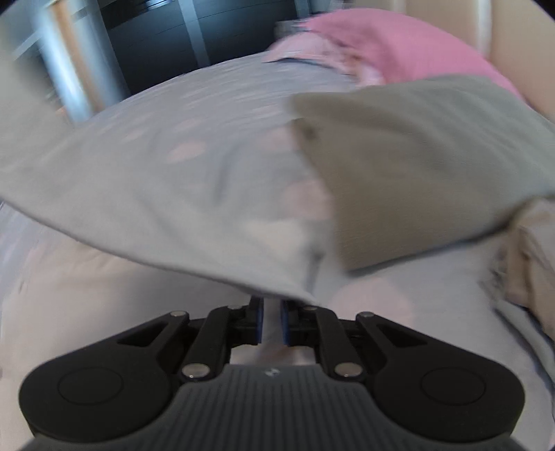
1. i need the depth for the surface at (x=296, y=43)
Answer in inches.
30.6
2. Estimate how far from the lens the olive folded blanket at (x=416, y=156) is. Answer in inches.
8.8
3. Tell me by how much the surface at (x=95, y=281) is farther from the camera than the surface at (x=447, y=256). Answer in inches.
2.2
